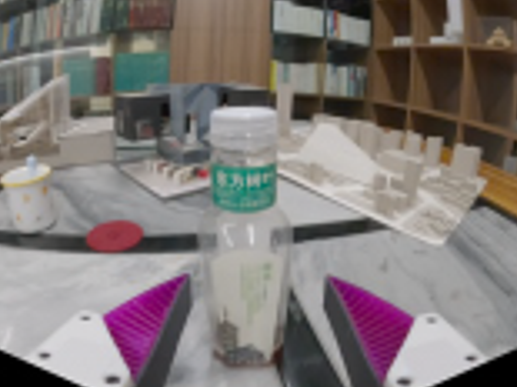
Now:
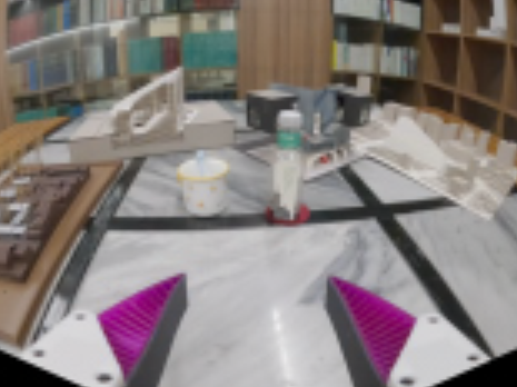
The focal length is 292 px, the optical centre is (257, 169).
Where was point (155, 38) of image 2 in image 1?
[89, 58]
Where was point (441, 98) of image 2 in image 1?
[393, 116]
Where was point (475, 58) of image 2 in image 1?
[429, 71]
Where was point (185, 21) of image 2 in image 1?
[121, 42]
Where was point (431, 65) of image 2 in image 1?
[382, 83]
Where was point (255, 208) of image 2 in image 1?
[82, 228]
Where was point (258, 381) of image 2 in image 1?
out of view
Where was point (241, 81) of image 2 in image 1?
hidden
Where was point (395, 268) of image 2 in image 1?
hidden
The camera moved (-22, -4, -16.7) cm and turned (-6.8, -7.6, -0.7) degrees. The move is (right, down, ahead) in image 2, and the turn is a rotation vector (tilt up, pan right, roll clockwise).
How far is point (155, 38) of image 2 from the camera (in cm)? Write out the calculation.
Same point in image 1: (89, 58)
Lens distortion: too large to triangulate
Estimated depth ~ 204.5 cm
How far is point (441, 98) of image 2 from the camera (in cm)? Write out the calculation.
Same point in image 1: (393, 116)
Lens distortion: too large to triangulate
Estimated depth ~ 246.4 cm
